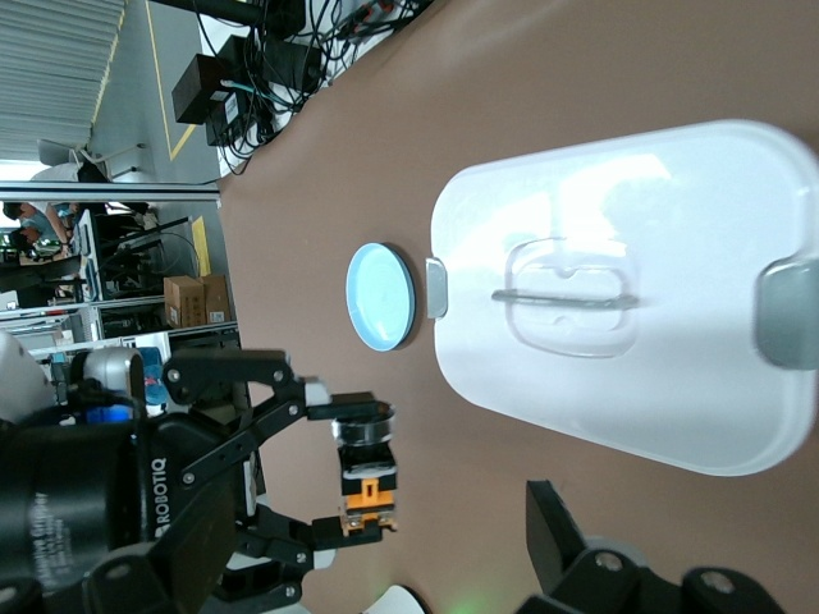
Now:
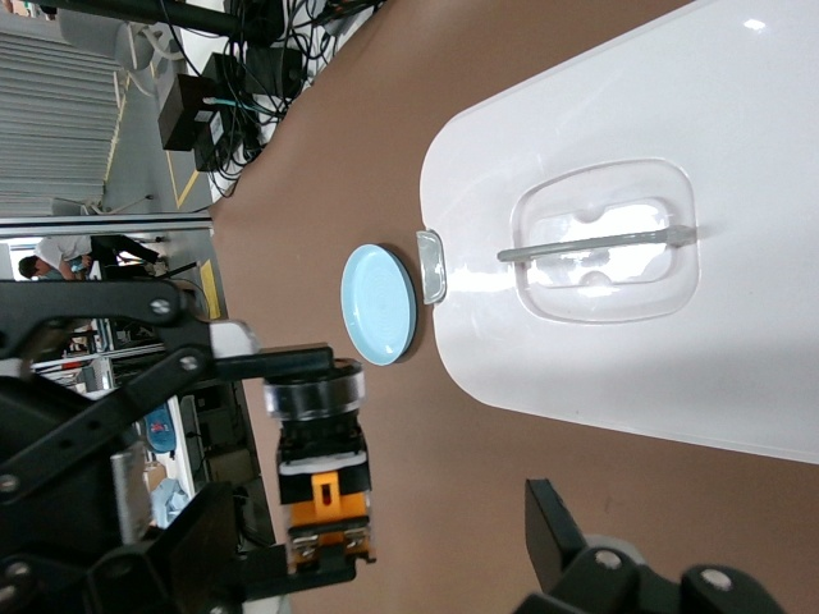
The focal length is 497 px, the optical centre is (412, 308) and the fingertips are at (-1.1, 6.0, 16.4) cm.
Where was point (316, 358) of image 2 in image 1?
[368, 408]
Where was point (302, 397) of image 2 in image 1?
[357, 431]
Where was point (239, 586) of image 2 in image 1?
[313, 542]
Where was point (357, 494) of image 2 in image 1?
[388, 491]
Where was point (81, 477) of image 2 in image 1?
[226, 473]
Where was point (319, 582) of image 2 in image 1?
[360, 541]
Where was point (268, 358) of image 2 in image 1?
[338, 407]
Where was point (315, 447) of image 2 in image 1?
[364, 461]
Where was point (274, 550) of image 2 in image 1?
[332, 521]
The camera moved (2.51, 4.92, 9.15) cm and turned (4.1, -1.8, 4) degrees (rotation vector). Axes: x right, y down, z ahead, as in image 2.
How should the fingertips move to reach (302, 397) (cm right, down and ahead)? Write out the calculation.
In image 1: (357, 431)
Lens distortion: small
Without the rotation = (357, 431) rotated by (-4.1, 1.8, -4) degrees = (382, 472)
Parallax in x = 382 − 302 = 80 px
Pixels from centre = 382 − 412 = -30 px
Depth = (focal length × move right − pixels from centre × move ahead) ÷ parallax = (497 × 2.51 − (-30) × 9.15) ÷ 80 = (1247.47 − (-274.5)) ÷ 80 = 1521.97 ÷ 80 = 19.0 cm
Right of the camera = (x − centre x) × depth ÷ focal length = (302 − 412) × 19.0 ÷ 497 = -4.2 cm
Down from the camera = (y − centre y) × depth ÷ focal length = (397 − 308) × 19.0 ÷ 497 = 3.4 cm
From the fingertips = (right, down, depth) − fingertips = (-4.2, 3.4, 19.0) − (-1.1, 6.0, 16.4) = (-3.1, -2.6, 2.6) cm
Is that point where the fingertips would close? no
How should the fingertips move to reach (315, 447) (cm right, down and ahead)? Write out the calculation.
In image 1: (364, 461)
Lens distortion: small
Without the rotation = (364, 461) rotated by (-4.1, 1.8, -4) degrees = (391, 503)
Parallax in x = 391 − 315 = 76 px
Pixels from centre = 391 − 412 = -21 px
Depth = (focal length × move right − pixels from centre × move ahead) ÷ parallax = (497 × 2.51 − (-21) × 9.15) ÷ 76 = (1247.47 − (-192.15)) ÷ 76 = 1439.62 ÷ 76 = 18.9 cm
Right of the camera = (x − centre x) × depth ÷ focal length = (315 − 412) × 18.9 ÷ 497 = -3.7 cm
Down from the camera = (y − centre y) × depth ÷ focal length = (447 − 308) × 18.9 ÷ 497 = 5.3 cm
From the fingertips = (right, down, depth) − fingertips = (-3.7, 5.3, 18.9) − (-1.1, 6.0, 16.4) = (-2.6, -0.7, 2.5) cm
Is that point where the fingertips would close? no
